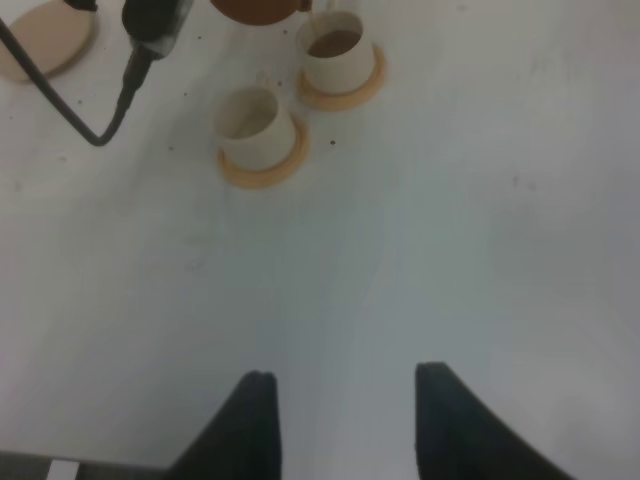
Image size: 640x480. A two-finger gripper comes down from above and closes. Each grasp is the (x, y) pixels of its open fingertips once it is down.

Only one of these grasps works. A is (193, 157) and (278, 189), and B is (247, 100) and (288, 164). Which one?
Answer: B

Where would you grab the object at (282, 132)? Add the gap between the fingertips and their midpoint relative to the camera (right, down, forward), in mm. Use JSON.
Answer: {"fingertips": [[207, 160], [307, 109]], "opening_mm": 85, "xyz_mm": [-45, -82, 455]}

